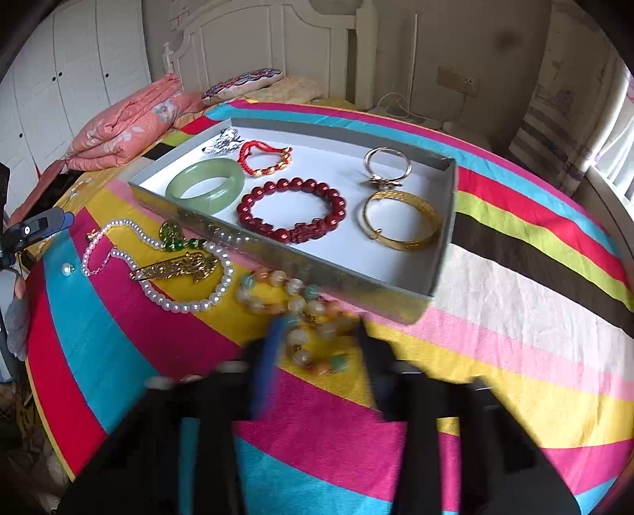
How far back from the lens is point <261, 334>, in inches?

5.0 in

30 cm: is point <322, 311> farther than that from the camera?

No

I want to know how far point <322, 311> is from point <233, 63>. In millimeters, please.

1509 mm

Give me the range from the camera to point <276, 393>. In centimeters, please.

10.8 cm

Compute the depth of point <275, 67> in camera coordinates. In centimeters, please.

92.4 cm

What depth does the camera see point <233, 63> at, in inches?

38.6 in

